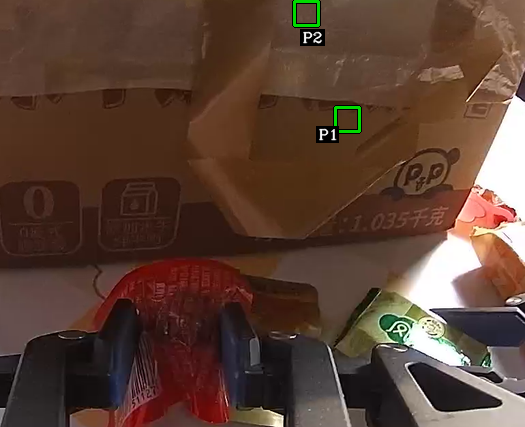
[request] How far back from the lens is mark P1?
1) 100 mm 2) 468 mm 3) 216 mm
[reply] 3) 216 mm
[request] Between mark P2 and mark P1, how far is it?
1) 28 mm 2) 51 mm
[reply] 2) 51 mm
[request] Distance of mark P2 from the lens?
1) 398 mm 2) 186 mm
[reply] 2) 186 mm
